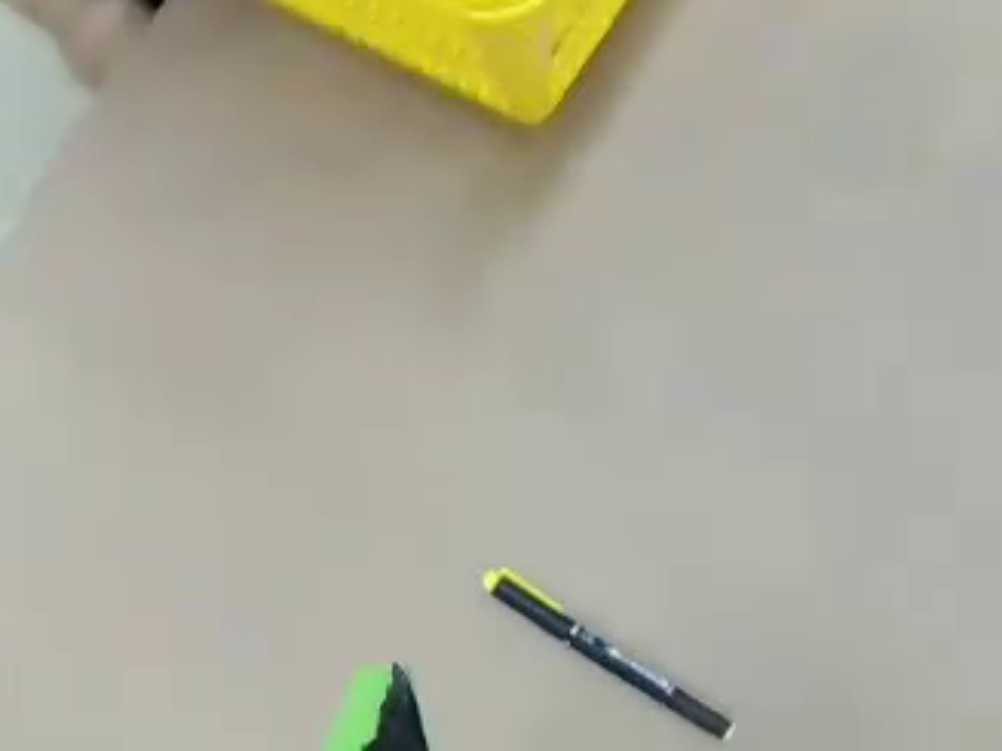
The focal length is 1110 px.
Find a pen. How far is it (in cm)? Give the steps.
Pixel: (605, 654)
Opposite edges: (486, 573), (728, 735)
Apparent span = √((728 − 486)² + (735 − 573)²) = 291 px
True span ≈ 13.4 cm
Distance = focal length × true span / apparent span = 1110 × 13.4 / 291 = 51.1 cm
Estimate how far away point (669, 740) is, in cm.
49.0
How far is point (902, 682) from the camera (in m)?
0.496
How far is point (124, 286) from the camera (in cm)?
54.7
